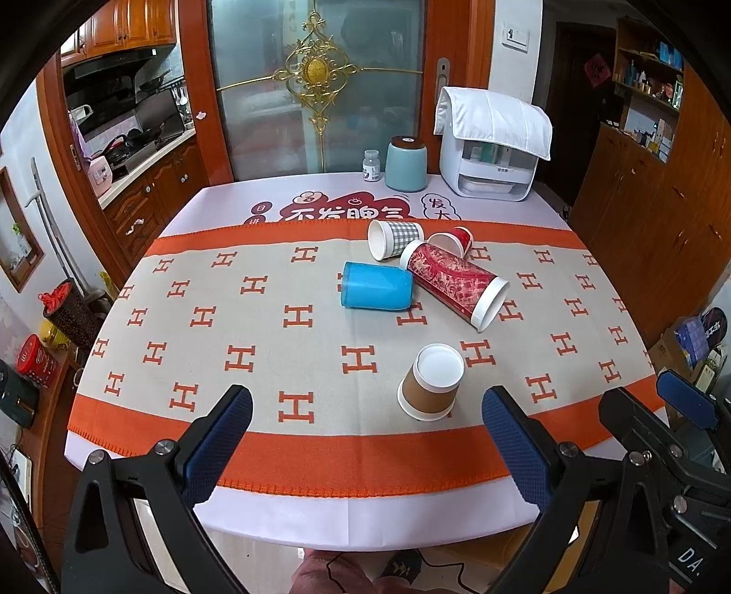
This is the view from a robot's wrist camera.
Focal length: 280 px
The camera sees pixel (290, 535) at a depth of twenty-five centimetres.
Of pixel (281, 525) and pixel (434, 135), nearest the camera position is pixel (281, 525).
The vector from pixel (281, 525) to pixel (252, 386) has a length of twenty centimetres.
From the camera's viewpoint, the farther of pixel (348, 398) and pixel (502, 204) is pixel (502, 204).
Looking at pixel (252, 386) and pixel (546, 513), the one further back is pixel (252, 386).
